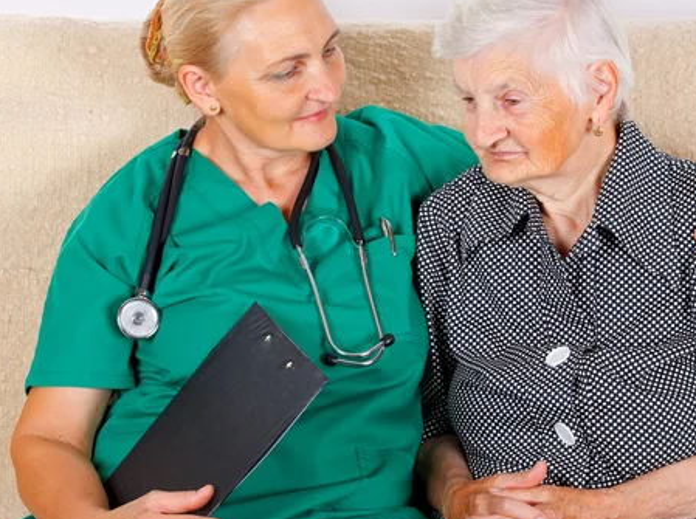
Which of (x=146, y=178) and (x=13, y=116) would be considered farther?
(x=13, y=116)

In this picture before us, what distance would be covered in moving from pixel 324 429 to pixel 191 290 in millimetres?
284

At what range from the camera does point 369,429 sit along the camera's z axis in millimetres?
1980

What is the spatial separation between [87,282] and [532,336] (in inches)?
25.7

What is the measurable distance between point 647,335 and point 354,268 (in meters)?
0.44

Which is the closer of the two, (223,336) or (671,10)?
(223,336)

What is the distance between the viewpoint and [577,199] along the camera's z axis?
1.90 meters

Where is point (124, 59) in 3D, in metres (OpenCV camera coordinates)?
(-0.40, -0.36, 2.42)

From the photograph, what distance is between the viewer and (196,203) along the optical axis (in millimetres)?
2019

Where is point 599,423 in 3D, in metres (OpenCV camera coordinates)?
(0.35, 0.23, 1.83)

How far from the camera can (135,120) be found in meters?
2.43

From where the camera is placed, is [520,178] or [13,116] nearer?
[520,178]

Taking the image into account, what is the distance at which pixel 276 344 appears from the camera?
1.74m

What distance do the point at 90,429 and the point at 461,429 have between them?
550 millimetres

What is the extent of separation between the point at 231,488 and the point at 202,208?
480mm

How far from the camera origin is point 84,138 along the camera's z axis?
2.45 metres

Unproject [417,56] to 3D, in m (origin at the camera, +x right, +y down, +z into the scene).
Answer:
(0.12, -0.35, 2.33)

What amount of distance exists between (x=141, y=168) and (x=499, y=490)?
2.42 ft

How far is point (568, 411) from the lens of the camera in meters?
1.85

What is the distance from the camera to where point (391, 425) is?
2002 mm

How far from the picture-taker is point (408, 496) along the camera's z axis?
6.63 ft
